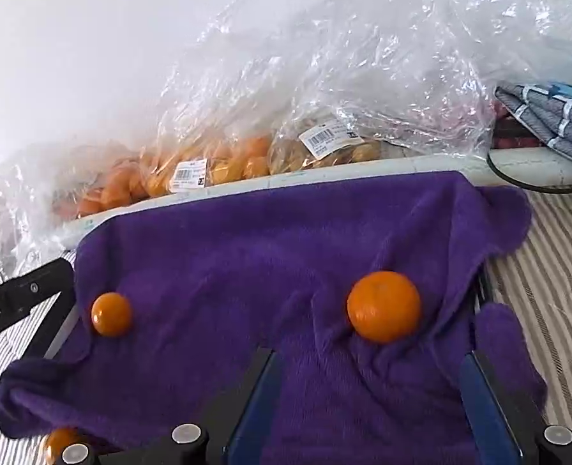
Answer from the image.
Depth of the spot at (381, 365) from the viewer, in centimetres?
19.2 cm

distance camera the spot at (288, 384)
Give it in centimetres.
20.6 cm

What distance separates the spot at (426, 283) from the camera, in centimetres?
22.5 cm

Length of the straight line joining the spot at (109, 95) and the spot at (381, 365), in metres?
0.493 m

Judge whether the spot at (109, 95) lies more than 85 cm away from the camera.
Nope

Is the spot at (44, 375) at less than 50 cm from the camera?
Yep

